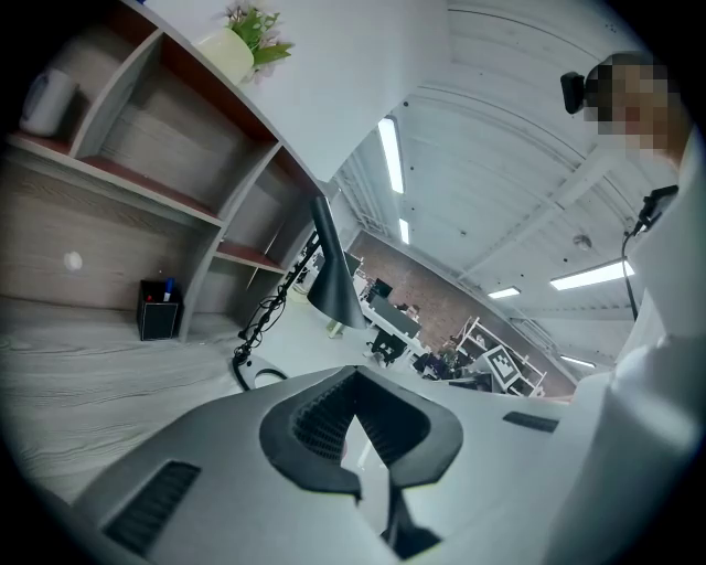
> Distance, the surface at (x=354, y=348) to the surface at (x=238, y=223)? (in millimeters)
about 2764 millimeters
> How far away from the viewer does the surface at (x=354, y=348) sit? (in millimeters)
about 2837 millimeters
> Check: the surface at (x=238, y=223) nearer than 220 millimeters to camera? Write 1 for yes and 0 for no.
0
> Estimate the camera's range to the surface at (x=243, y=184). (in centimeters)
about 28.1 centimeters
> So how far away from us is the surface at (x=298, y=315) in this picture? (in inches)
about 104.4 inches
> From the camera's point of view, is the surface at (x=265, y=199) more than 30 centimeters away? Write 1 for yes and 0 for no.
1
